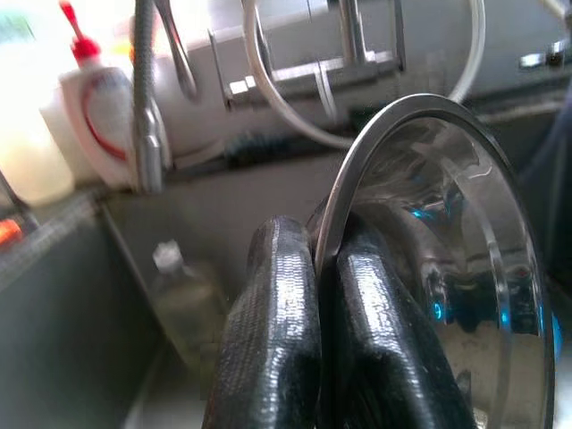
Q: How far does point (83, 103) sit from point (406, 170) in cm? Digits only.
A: 36.2
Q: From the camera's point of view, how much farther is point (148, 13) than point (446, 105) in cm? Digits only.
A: 8.9
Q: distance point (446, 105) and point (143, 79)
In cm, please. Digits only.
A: 18.6
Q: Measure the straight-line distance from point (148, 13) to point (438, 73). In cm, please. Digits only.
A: 28.5
